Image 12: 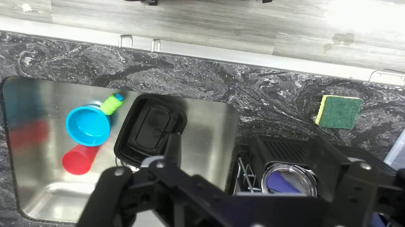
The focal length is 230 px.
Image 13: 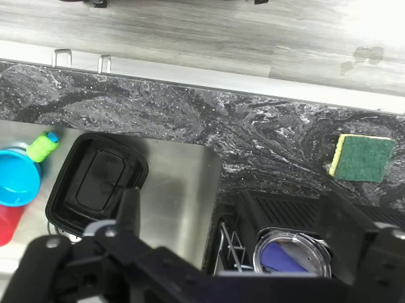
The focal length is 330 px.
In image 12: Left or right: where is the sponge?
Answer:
Right
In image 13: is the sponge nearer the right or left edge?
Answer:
Right
